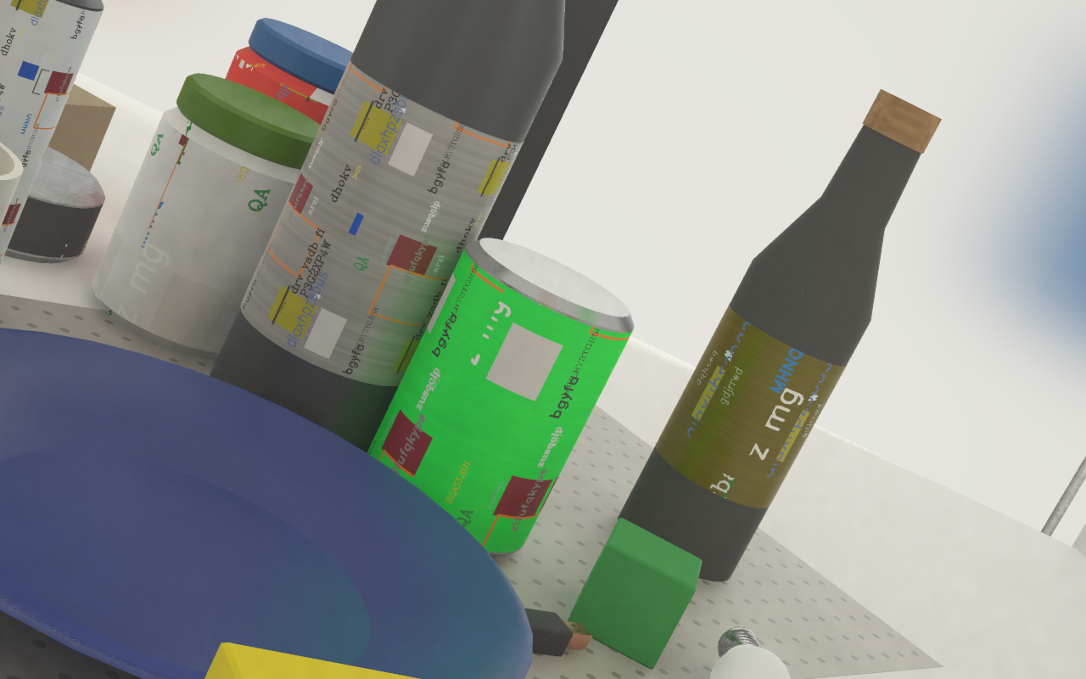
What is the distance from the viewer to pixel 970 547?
3.376ft

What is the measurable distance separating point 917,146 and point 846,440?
491 mm

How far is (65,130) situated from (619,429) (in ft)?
1.11

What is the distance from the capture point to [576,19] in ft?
5.65

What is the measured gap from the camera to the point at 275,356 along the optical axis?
62.7 cm

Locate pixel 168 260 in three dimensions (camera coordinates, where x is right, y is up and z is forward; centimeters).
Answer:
(-15.7, 3.3, 67.0)

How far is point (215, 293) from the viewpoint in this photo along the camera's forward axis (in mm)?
677

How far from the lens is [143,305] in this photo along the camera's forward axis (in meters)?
0.68

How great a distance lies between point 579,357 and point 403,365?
8.0 cm

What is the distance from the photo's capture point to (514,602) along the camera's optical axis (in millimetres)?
541

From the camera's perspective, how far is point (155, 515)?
1.719ft

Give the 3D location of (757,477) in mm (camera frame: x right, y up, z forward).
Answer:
(96, -62, 717)

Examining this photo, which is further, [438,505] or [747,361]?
[747,361]

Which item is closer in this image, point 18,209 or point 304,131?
point 18,209

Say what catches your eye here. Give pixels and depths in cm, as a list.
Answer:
- jar (202, 214): 66.4 cm
- bottle (778, 352): 70.1 cm

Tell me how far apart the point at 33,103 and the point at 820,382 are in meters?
0.35

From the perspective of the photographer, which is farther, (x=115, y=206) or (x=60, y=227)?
(x=115, y=206)

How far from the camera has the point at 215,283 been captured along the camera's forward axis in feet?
2.21
